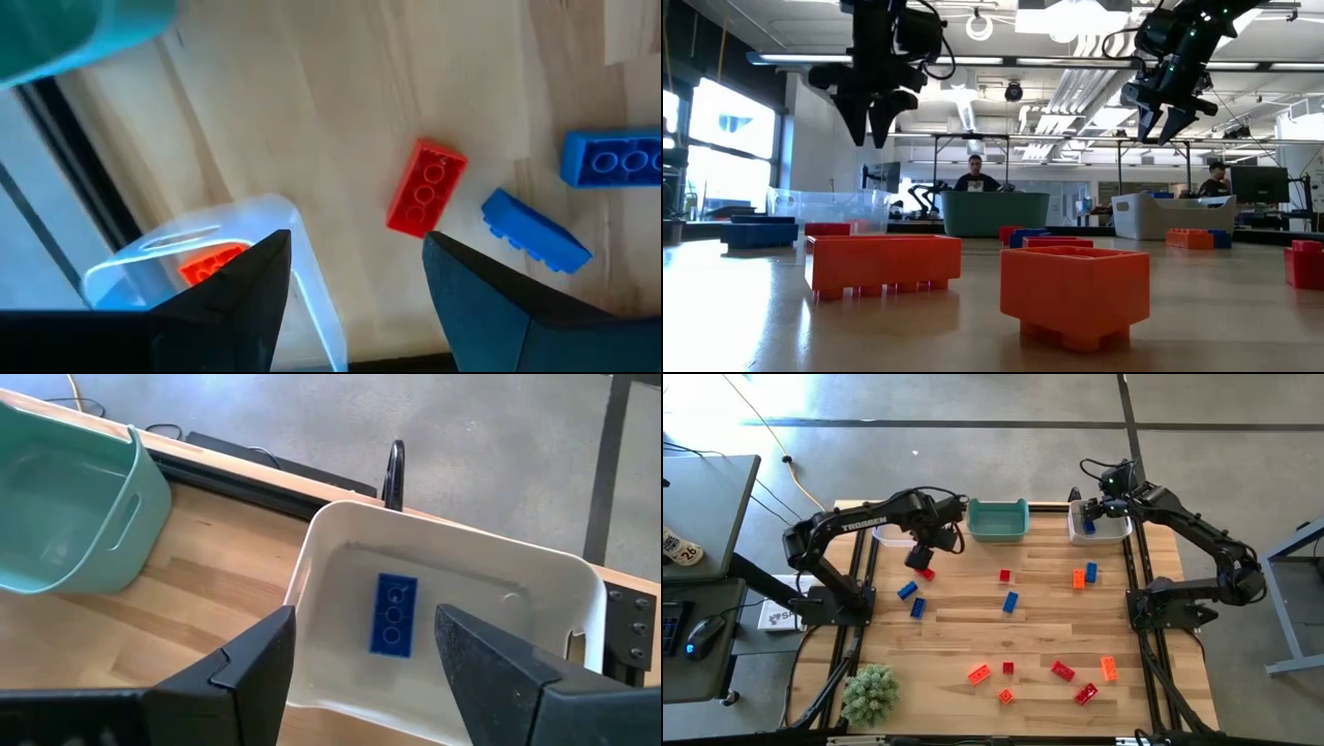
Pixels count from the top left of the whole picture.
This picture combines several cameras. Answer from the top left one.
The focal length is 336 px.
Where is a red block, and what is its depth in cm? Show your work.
Pixel: (425, 188)
Opposite edges: (407, 234), (443, 145)
Span in the image = √((443 − 407)² + (234 − 145)²) = 96 px
Real span ≈ 6.5 cm
Depth = focal length × real span ÷ span in the image = 336 × 6.5 ÷ 96 = 22.8 cm
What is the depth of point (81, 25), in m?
0.223
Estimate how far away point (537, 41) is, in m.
0.195
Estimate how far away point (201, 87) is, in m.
0.234
